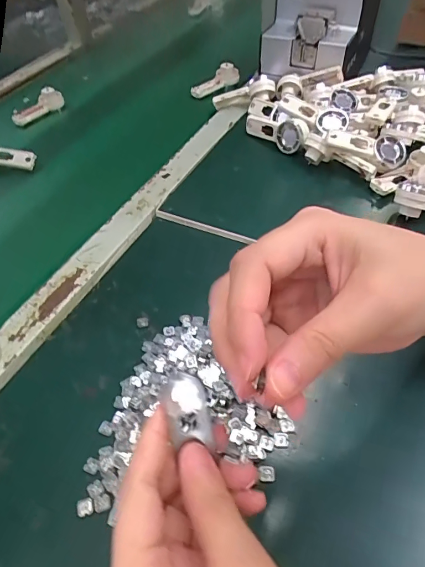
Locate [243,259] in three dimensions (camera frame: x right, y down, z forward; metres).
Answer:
(0.012, -0.009, 0.158)

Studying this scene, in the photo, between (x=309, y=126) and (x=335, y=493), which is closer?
(x=335, y=493)

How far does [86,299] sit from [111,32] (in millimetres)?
724

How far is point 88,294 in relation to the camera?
1.343 ft

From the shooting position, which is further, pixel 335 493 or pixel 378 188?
pixel 378 188

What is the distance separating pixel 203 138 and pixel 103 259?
244mm

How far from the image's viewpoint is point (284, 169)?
525 millimetres

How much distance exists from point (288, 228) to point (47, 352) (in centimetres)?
28.1

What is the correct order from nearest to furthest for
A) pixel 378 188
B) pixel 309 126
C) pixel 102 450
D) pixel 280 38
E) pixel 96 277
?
pixel 102 450
pixel 96 277
pixel 378 188
pixel 309 126
pixel 280 38

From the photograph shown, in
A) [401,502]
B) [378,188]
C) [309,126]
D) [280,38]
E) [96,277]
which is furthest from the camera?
[280,38]

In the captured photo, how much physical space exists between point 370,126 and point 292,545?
0.467m

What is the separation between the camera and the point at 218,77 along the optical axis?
0.712 m

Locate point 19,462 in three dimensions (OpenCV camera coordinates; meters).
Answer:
(-0.144, 0.134, 0.301)

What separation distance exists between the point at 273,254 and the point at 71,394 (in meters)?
0.250

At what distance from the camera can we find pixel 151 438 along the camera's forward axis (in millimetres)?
167

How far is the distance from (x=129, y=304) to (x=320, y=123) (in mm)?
328

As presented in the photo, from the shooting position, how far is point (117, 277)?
1.389 ft

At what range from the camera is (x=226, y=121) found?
0.601 metres

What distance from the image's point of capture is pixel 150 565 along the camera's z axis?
134 millimetres

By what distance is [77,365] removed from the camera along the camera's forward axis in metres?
0.356

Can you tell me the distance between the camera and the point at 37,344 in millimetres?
374

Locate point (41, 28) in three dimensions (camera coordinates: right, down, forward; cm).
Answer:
(-37.1, -55.1, 91.2)

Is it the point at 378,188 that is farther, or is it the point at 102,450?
the point at 378,188
